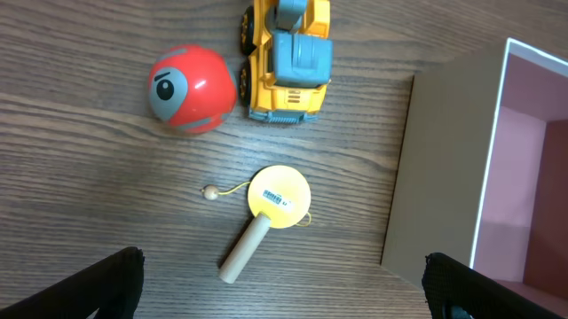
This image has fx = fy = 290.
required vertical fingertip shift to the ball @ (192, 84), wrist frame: up 4 centimetres
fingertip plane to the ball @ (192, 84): 10 centimetres
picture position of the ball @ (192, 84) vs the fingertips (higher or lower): higher
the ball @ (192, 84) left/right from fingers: left 6 centimetres
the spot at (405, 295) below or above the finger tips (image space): below
